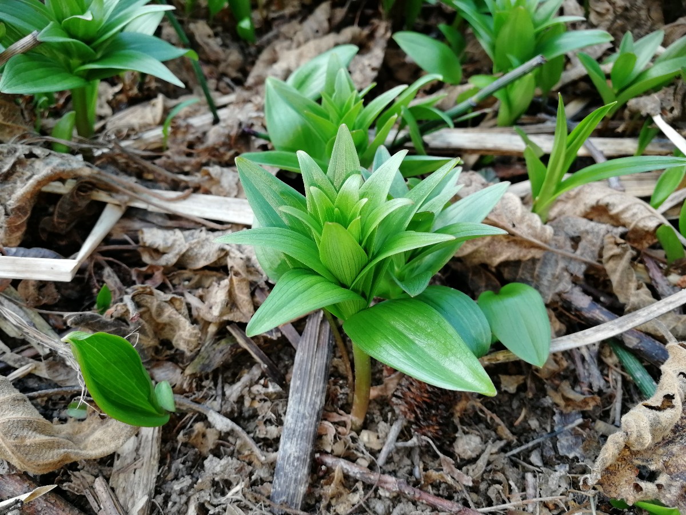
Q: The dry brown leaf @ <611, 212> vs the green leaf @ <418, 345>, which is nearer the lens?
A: The green leaf.
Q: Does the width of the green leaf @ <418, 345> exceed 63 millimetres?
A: No.
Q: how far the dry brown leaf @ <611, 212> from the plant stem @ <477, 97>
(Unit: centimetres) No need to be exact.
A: 13 centimetres.
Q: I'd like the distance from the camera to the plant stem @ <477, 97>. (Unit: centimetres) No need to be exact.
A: 48 centimetres.
